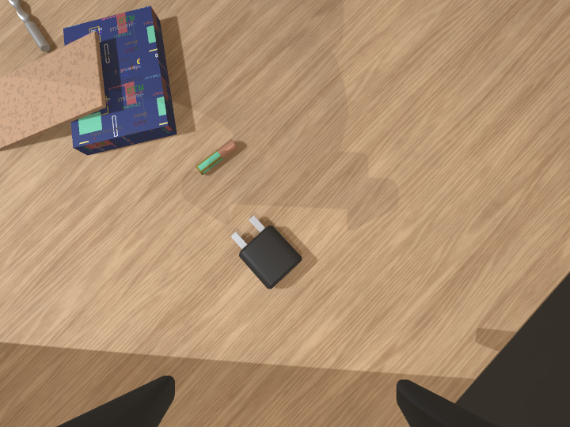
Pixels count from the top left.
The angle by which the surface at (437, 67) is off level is 0°.
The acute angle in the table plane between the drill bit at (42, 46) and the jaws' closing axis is 53°.
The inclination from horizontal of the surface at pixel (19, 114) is 12°.
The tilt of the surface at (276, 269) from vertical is 90°.
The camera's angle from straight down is 11°.
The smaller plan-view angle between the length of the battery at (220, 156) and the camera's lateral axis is 38°.
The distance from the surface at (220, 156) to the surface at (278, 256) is 4.4 inches.
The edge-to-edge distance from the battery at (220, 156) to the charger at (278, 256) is 2.5 inches.
